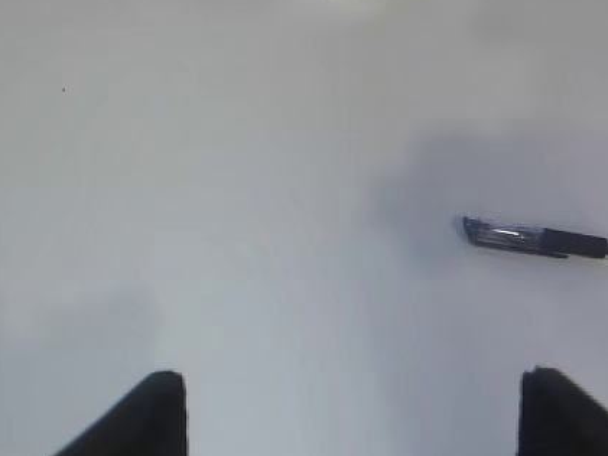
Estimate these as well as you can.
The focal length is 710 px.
In this image, the depth of the spot at (129, 191) is roughly 35.8 centimetres.
Looking through the camera, the spot at (498, 77) is about 36.3 centimetres away.
The vector from the spot at (471, 45) to the spot at (129, 191) has a length of 19.1 centimetres.
